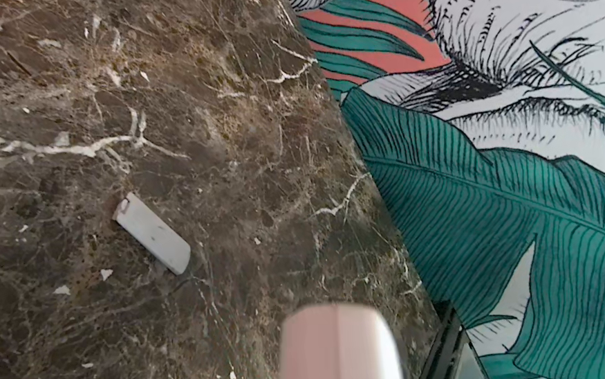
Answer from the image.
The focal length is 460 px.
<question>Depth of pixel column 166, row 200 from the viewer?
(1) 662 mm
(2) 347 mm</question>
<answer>2</answer>
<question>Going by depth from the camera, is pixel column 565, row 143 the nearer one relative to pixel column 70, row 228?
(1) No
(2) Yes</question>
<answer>1</answer>
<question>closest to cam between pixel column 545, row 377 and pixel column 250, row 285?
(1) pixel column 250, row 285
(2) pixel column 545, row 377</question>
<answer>1</answer>
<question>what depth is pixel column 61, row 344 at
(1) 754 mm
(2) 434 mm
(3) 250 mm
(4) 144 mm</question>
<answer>3</answer>
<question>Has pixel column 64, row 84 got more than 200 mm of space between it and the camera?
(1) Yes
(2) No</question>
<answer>1</answer>
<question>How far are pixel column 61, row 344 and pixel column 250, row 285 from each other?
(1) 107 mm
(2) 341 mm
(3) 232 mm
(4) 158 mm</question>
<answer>4</answer>
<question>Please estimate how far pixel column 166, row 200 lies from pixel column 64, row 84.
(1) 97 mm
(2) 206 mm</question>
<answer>1</answer>
